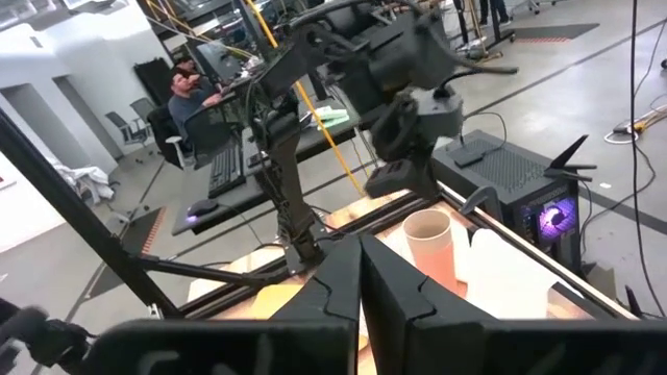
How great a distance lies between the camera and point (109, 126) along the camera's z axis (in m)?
5.466

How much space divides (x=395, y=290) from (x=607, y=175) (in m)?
2.465

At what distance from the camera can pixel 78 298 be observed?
3054 millimetres

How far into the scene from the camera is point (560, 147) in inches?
91.79

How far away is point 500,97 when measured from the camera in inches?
131.61

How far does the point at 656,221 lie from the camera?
1.582m

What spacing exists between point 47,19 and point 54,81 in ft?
2.768

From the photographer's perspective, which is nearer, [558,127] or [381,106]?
[381,106]

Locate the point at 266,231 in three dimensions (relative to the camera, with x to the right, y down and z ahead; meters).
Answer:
(-0.534, 0.343, 2.802)

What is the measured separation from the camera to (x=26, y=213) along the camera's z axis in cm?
429.9

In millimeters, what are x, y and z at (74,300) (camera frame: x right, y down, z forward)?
(-2323, 999, 3040)

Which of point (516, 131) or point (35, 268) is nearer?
point (516, 131)

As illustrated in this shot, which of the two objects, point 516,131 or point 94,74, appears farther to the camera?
point 94,74

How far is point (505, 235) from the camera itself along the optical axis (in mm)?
683

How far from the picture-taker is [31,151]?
608 millimetres

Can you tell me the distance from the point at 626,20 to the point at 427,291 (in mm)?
5327

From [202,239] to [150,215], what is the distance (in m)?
1.426

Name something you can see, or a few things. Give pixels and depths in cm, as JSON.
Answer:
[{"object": "person", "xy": [193, 88], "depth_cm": 340.2}]
